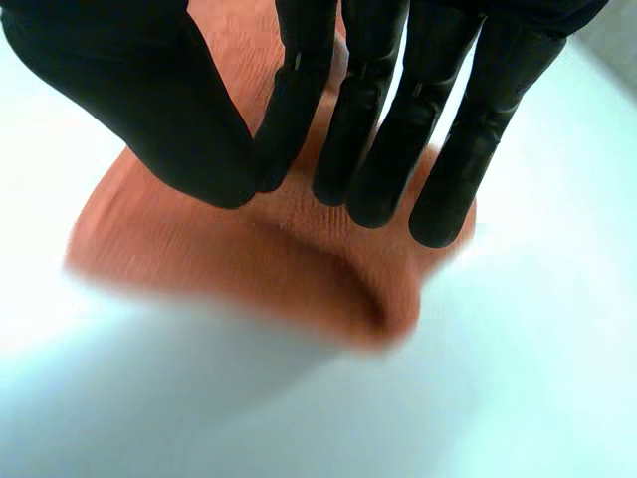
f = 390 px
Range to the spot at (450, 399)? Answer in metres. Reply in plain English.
From the lens, the spot at (450, 399) is about 0.196 meters away.

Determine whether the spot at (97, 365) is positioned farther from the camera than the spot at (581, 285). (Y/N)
N.

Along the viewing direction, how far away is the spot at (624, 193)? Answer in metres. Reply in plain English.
Along the camera's viewing axis, the spot at (624, 193) is 0.418 meters out.

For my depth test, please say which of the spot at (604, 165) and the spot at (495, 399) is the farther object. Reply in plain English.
Between the spot at (604, 165) and the spot at (495, 399), the greater distance from the camera belongs to the spot at (604, 165).

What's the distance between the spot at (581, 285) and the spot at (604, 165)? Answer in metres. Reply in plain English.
A straight line from the spot at (581, 285) to the spot at (604, 165) would be 0.224 meters long.

